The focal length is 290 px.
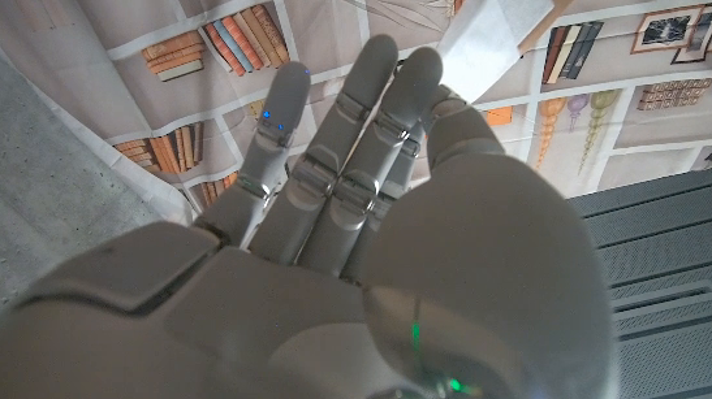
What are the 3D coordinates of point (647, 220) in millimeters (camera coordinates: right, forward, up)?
(1474, 1518, -98)

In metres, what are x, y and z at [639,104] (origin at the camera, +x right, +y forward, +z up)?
(0.655, 0.693, 0.203)

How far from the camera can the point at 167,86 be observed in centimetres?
60.6

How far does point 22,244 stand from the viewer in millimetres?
504

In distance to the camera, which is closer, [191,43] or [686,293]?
[191,43]

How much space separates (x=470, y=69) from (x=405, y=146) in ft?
0.18

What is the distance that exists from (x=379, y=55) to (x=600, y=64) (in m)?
0.77

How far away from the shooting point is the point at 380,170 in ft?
0.37

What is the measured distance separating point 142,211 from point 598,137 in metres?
1.16

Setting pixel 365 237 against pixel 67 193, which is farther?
pixel 67 193

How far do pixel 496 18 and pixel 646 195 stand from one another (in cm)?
211.3

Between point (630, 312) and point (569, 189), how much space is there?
845mm

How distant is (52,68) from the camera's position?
21.93 inches

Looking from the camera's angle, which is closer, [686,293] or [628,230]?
[686,293]

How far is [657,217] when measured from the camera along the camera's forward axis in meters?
1.51

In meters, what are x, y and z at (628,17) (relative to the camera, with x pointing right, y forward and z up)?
(0.537, 0.593, 0.334)

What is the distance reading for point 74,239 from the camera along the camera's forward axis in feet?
1.94

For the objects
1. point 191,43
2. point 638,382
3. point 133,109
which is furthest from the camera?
point 638,382

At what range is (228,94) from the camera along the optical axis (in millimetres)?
621

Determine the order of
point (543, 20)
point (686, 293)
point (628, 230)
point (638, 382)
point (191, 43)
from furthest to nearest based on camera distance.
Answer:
1. point (628, 230)
2. point (686, 293)
3. point (638, 382)
4. point (191, 43)
5. point (543, 20)

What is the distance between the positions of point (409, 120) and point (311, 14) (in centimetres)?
54.9

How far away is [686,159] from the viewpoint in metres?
0.78

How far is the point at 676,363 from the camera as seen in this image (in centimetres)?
110.5
